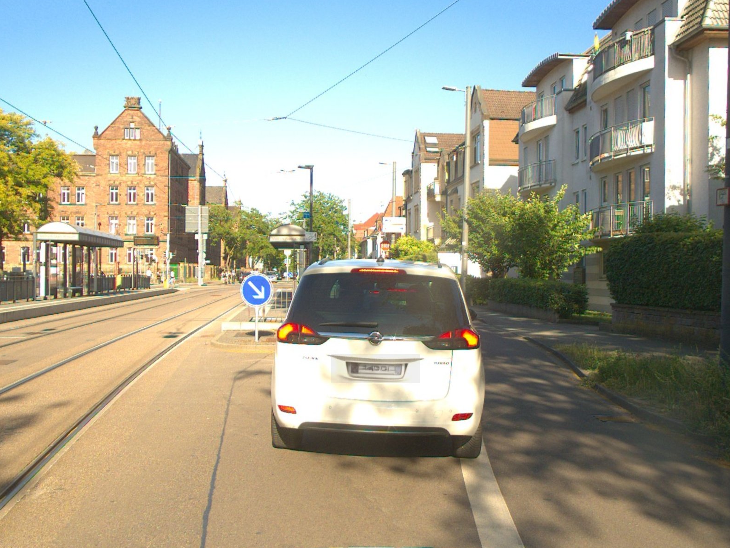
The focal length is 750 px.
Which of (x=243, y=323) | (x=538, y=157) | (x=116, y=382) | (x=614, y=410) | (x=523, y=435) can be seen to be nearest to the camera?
(x=523, y=435)

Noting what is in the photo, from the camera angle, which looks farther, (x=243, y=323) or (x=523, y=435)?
(x=243, y=323)

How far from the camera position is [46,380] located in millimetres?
10471

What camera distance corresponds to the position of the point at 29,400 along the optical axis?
29.2ft

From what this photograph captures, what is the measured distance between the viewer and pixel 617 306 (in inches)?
760

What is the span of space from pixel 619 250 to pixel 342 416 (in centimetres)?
1478

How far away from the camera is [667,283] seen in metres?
16.5

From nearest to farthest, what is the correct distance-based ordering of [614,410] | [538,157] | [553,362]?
[614,410] < [553,362] < [538,157]

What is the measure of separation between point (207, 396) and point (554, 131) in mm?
30046

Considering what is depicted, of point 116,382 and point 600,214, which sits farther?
point 600,214

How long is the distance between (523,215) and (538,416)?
857 inches

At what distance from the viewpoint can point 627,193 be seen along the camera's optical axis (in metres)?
28.2

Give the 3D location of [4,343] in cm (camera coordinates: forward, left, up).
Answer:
(1584, 773, -141)

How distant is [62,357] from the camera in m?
13.3

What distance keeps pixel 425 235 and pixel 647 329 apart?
4973cm

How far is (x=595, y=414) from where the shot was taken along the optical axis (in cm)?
880

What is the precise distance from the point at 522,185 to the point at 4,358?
32.0 meters

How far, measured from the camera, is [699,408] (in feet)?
26.1

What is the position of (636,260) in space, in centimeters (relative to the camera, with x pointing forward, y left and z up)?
(1785, -643, 31)

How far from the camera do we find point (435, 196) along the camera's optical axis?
64.1 meters

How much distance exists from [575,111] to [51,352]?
27.1 m

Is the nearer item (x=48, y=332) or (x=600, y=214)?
(x=48, y=332)

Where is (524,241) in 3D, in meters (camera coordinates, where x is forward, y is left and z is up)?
(29.77, -6.30, 1.23)
